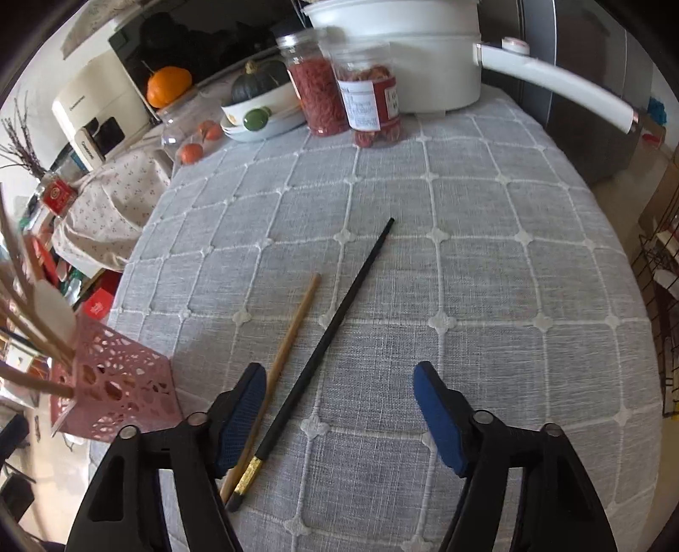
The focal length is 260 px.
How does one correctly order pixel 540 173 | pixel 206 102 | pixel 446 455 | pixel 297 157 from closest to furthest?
pixel 446 455, pixel 540 173, pixel 297 157, pixel 206 102

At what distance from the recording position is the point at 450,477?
0.110 metres

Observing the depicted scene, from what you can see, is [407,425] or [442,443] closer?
[442,443]

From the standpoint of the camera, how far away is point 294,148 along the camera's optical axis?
0.284 meters

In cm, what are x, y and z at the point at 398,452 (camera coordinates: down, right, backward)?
(8.5, 3.2, -12.5)

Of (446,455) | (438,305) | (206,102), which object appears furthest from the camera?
(206,102)

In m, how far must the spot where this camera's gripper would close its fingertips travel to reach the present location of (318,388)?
0.034

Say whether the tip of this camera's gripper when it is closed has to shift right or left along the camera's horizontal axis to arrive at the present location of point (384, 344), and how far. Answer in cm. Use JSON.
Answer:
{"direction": "right", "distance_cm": 2.5}

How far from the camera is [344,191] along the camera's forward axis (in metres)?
0.224

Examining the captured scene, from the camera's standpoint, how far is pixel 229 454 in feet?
0.223

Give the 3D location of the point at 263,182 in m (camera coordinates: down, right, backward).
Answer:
(-0.130, -0.087, -0.264)

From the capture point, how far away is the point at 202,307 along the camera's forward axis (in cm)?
20.7

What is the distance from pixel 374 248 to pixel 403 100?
0.202 metres

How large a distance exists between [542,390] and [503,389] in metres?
0.028

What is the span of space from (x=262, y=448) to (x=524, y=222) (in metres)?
0.251

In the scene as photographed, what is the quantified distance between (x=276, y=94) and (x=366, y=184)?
18.6 cm

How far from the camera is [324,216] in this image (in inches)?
8.53

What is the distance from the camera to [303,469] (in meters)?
0.131

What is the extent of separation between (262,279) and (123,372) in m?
0.132

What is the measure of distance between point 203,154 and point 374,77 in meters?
0.328

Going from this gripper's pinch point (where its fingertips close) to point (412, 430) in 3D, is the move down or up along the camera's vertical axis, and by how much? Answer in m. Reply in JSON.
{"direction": "down", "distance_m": 0.037}

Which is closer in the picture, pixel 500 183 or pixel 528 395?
pixel 528 395

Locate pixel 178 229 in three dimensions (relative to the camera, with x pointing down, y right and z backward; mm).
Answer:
(-86, -204, -272)

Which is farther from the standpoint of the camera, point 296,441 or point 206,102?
point 206,102

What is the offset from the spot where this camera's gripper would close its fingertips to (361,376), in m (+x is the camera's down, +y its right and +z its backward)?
(0.010, 0.011, -0.022)

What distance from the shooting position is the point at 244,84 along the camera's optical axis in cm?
25.5

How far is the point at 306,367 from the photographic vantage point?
0.519 ft
